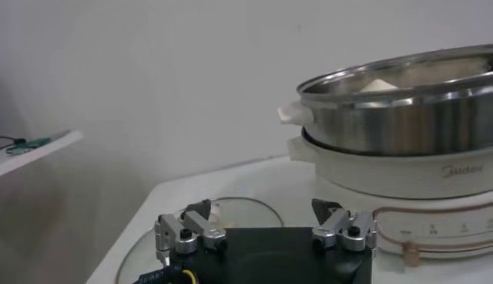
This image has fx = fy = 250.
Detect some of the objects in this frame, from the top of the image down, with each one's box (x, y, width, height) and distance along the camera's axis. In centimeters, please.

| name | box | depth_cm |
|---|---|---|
| stainless steel steamer pot | [279, 45, 214, 112] | 23.9 |
| white electric cooker | [278, 46, 215, 219] | 26.2 |
| white food piece | [360, 79, 37, 14] | 42.6 |

